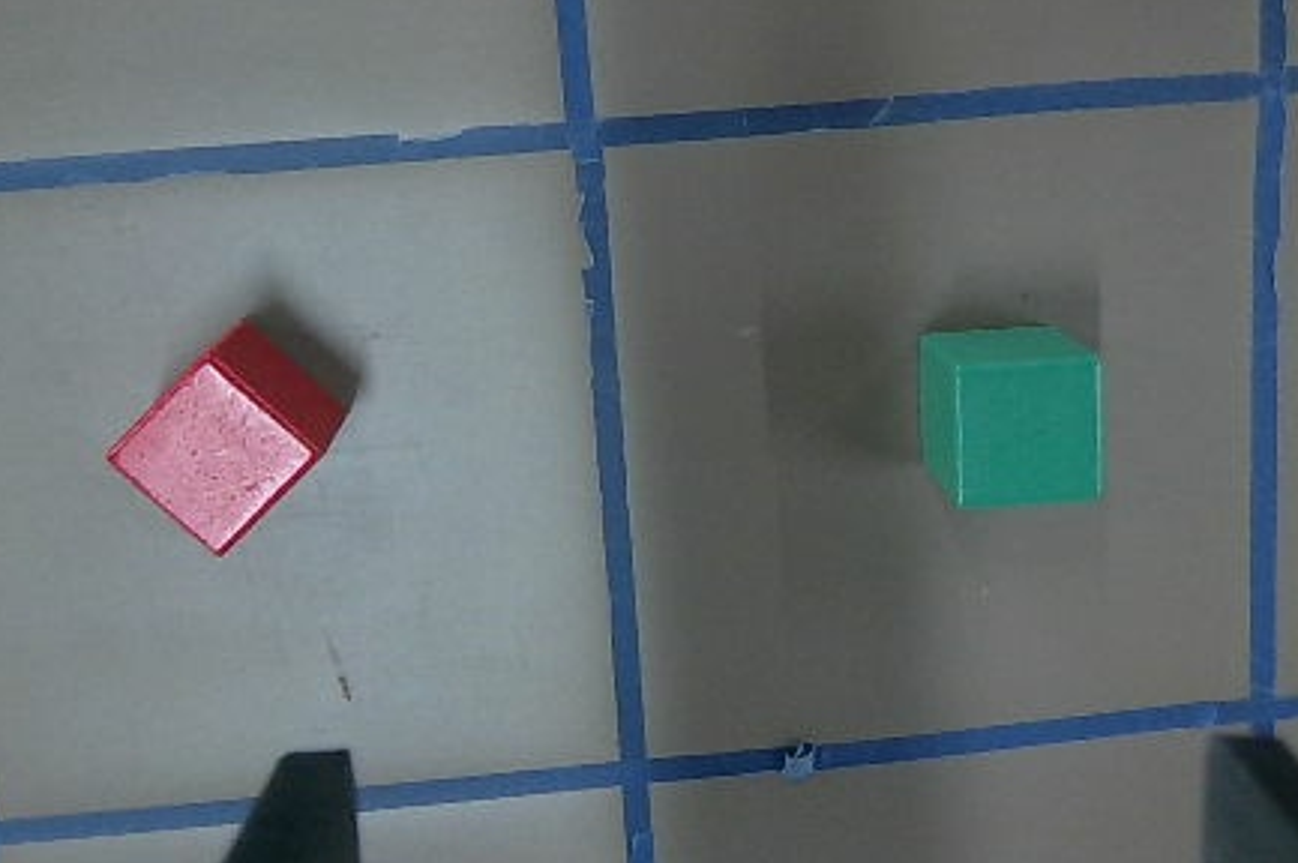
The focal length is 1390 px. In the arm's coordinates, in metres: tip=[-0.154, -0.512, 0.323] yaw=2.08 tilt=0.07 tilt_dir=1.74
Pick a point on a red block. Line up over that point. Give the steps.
Red block: at (244, 421)
Going straight down, the gripper lands at: (639, 310)
Offset right in the image ≈ -0.126 m
Offset up in the image ≈ -0.023 m
Image right, in the arm's axes = (cos(yaw), sin(yaw)) = (cos(2.08), sin(2.08)) = (-0.487, 0.873)
Image up, in the arm's axes = (-sin(yaw), cos(yaw)) = (-0.873, -0.487)
Move = offset right × image right + offset up × image up = -0.126 × (-0.487, 0.873) + (-0.023) × (-0.873, -0.487) = (0.081, -0.099) m
New position = tip + move = (-0.154, -0.512) + (0.081, -0.099) = (-0.073, -0.611) m
Distance to move = √(0.081² + (-0.099)²) = 0.128 m
Lined up already (within 0.02 m)? 0.128 ≥ 0.02, so no
